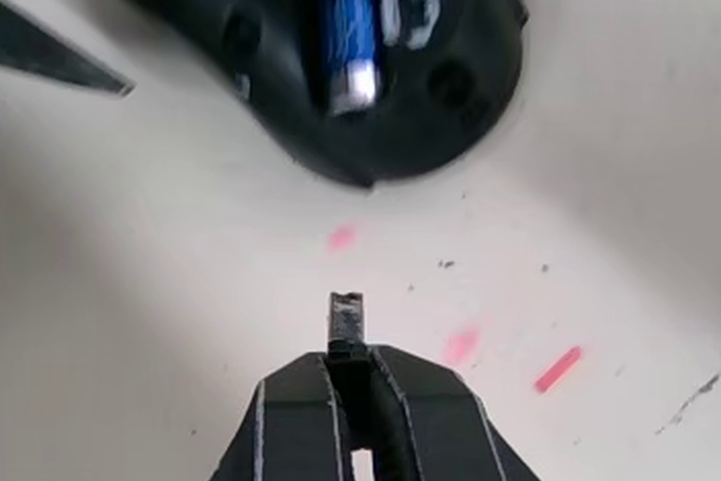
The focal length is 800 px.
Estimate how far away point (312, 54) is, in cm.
16.5
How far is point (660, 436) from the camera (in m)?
0.152
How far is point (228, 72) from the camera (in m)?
0.172
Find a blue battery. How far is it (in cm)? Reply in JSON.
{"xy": [353, 70], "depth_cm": 16.1}
